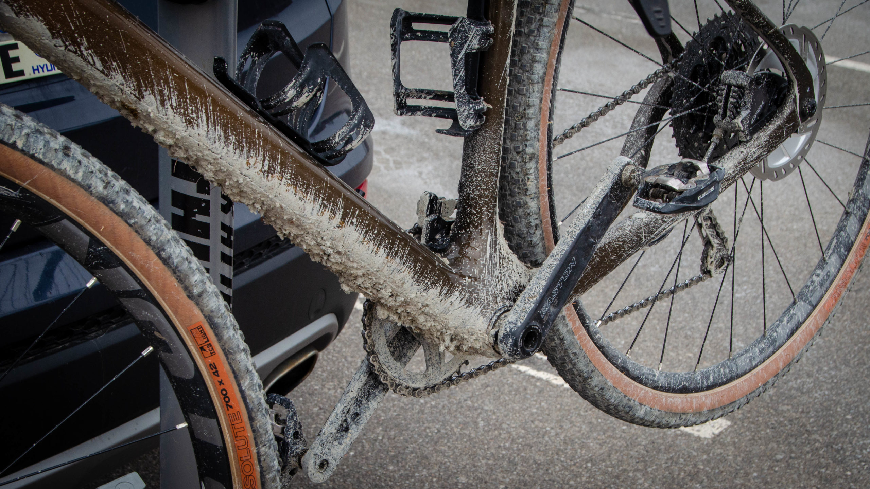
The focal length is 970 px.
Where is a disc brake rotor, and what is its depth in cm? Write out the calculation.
Position in the image: (810, 126)
Edges: (784, 177), (801, 27)
Span in pixels = √((801 − 784)² + (177 − 27)²) = 151 px
True span ≈ 15.5 cm
Depth = focal length × true span ÷ span in pixels = 970 × 15.5 ÷ 151 = 99.6 cm
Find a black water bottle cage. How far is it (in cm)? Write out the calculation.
Position in the image: (297, 91)
Edges: (245, 48), (360, 142)
Span in pixels = √((360 − 245)² + (142 − 48)²) = 149 px
True span ≈ 11.5 cm
Depth = focal length × true span ÷ span in pixels = 970 × 11.5 ÷ 149 = 74.9 cm
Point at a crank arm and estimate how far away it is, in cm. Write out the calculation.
Position in the image: (563, 267)
Edges: (505, 358), (631, 161)
Span in pixels = √((631 − 505)² + (358 − 161)²) = 234 px
True span ≈ 19.6 cm
Depth = focal length × true span ÷ span in pixels = 970 × 19.6 ÷ 234 = 81.2 cm
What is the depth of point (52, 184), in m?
0.641
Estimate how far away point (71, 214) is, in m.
0.650
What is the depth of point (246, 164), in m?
0.705
